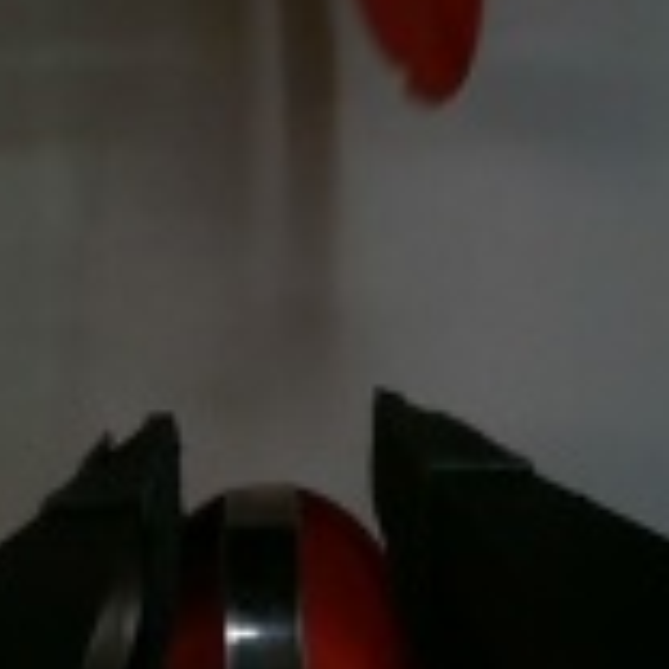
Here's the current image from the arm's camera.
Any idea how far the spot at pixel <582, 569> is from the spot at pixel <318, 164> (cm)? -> The vector from the spot at pixel <582, 569> to the spot at pixel <318, 164> has a length of 14.0 centimeters.
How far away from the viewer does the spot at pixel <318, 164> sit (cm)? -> From the lens, the spot at pixel <318, 164> is about 22.6 centimeters away.
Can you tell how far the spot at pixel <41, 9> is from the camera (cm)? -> The spot at pixel <41, 9> is at a depth of 23.0 centimeters.
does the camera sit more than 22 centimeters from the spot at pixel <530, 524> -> no
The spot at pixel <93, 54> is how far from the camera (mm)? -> The estimated depth of the spot at pixel <93, 54> from the camera is 228 millimeters.
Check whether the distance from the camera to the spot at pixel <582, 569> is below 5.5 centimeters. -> no
